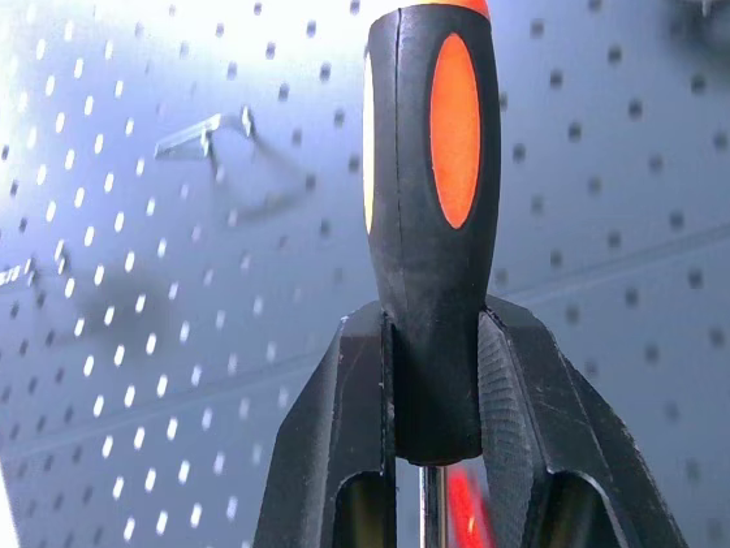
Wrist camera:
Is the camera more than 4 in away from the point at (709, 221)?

Yes

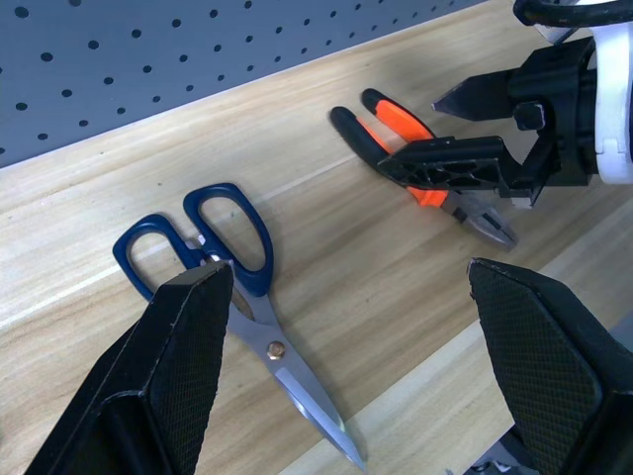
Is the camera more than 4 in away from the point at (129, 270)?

Yes

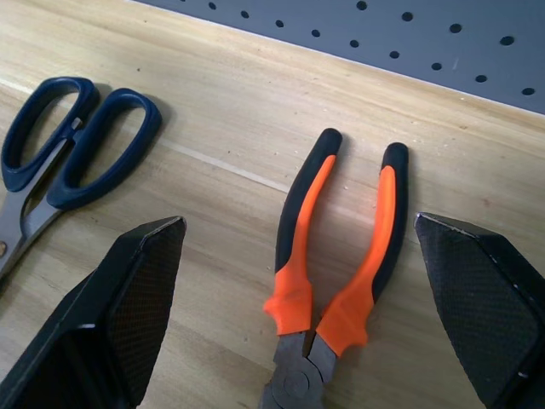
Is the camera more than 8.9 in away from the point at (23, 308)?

No

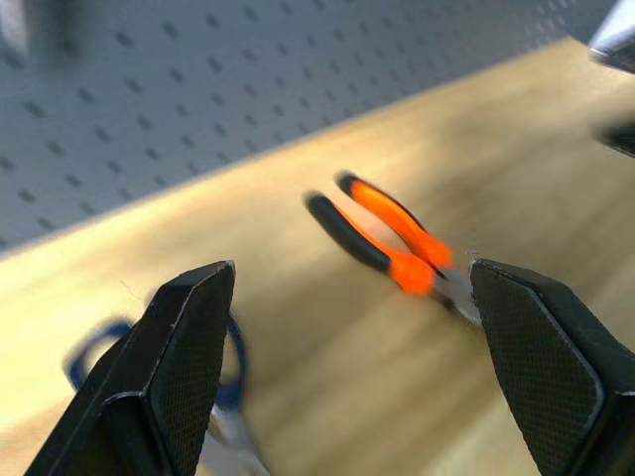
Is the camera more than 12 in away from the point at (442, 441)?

No

